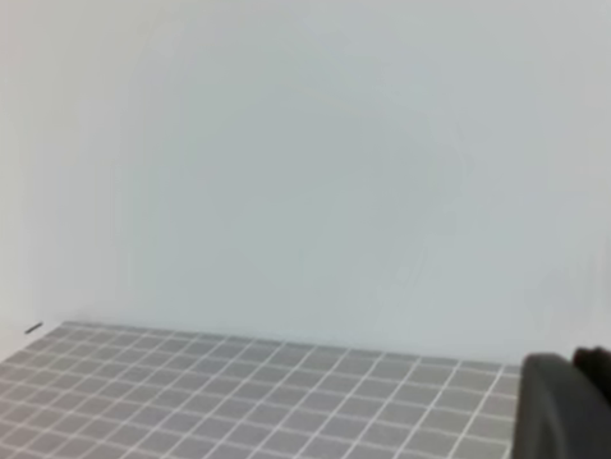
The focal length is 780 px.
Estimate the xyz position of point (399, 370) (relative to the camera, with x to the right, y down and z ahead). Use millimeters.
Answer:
(115, 172, 956)

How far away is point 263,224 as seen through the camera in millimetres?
1006

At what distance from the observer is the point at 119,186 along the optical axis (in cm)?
108.8

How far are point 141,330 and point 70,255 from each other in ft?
0.526

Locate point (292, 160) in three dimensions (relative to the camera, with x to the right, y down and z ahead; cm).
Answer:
(-1.6, -8.4, 94.6)

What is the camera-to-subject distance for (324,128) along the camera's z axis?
0.910m

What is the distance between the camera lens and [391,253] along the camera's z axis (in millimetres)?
939

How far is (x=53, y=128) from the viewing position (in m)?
1.100

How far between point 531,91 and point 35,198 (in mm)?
748

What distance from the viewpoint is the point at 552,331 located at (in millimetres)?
887

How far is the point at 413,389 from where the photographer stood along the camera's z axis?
90.8 cm

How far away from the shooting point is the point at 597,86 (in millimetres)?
765

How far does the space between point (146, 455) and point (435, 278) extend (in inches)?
15.34

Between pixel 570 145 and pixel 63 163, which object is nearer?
pixel 570 145

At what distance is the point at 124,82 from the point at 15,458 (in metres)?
0.485

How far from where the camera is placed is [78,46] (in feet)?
3.357

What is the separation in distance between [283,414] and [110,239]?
1.349 ft

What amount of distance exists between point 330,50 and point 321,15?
3.8 centimetres

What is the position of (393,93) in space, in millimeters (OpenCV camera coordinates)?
(95, -147, 856)

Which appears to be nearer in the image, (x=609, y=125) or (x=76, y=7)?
(x=609, y=125)
